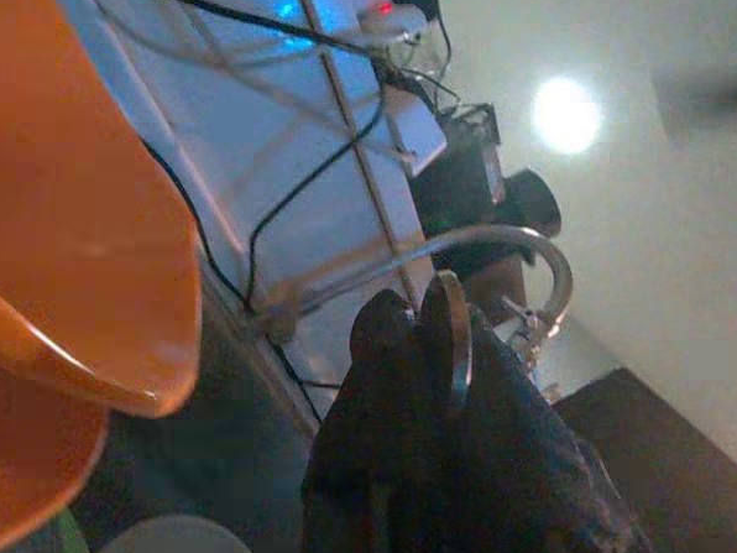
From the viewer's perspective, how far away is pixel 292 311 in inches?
21.30

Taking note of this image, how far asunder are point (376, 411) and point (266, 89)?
1.515ft

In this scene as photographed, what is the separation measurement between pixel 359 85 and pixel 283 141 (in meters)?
0.094

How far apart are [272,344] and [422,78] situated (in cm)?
33.2

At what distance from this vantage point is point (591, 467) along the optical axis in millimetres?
63

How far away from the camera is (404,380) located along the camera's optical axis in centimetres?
6.7

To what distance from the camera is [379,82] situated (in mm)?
466

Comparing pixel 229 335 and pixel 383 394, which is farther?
pixel 229 335

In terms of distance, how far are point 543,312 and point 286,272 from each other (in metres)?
0.285

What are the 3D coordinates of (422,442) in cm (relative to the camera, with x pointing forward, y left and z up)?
(6.1, -0.7, -2.0)

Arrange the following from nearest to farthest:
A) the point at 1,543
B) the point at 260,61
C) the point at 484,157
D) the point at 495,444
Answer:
the point at 495,444, the point at 1,543, the point at 260,61, the point at 484,157

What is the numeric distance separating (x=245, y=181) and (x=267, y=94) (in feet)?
0.297

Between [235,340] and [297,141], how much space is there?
0.716ft

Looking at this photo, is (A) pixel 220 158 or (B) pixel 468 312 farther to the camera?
(A) pixel 220 158

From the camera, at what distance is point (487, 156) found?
0.671 meters

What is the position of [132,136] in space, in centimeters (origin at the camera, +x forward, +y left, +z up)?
(23.6, 11.1, 6.6)

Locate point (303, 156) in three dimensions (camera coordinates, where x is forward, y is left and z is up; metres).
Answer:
(0.521, 0.068, 0.124)

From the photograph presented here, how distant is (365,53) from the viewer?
455mm

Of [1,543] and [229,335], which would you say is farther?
[229,335]

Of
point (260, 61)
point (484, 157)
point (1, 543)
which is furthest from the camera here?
point (484, 157)

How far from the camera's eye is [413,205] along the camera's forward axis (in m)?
0.553

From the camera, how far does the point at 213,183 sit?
1.653 ft

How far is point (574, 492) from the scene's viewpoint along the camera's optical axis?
0.058m
